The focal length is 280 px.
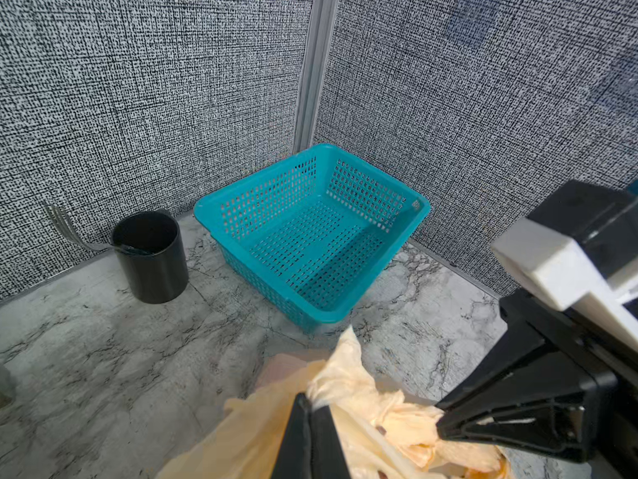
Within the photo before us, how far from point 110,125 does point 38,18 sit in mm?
118

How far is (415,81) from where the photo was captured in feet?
1.770

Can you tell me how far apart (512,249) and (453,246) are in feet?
1.780

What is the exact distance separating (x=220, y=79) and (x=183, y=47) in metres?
0.081

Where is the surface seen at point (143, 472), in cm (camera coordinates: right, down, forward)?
(-17.4, 21.6, 25.9)

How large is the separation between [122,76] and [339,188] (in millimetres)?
406

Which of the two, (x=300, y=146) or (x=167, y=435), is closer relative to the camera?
(x=167, y=435)

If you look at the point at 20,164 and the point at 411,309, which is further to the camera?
the point at 411,309

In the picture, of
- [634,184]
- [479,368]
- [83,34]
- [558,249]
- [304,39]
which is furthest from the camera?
[304,39]

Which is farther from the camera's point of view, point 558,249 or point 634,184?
point 634,184

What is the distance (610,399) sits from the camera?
0.456 feet

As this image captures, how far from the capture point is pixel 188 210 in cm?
53.9

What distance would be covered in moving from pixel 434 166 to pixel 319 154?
235 millimetres

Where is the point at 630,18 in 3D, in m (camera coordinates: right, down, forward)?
(0.387, -0.258, 0.376)

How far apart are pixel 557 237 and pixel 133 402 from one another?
39.1cm

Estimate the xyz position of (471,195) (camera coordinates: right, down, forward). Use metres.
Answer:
(0.298, -0.080, 0.567)

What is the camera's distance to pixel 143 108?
402 millimetres

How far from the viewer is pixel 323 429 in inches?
2.86

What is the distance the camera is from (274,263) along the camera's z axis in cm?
47.0

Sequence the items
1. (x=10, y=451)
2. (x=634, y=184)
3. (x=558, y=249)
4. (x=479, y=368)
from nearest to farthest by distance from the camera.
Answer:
(x=558, y=249)
(x=479, y=368)
(x=10, y=451)
(x=634, y=184)

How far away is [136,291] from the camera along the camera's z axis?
363 millimetres

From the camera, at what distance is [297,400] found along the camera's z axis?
0.270 feet

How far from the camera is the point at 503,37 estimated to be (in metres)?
0.448
